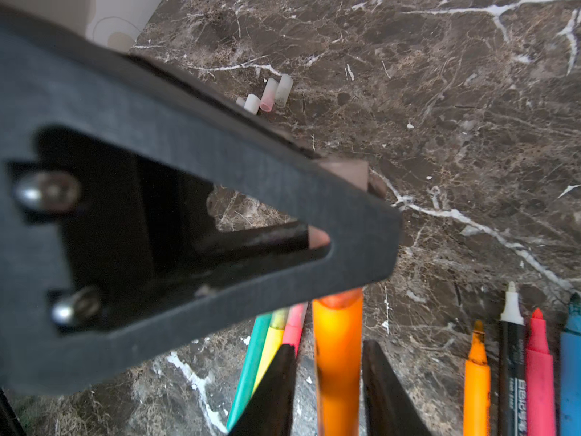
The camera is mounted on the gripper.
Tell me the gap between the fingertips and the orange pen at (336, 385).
0.016 metres
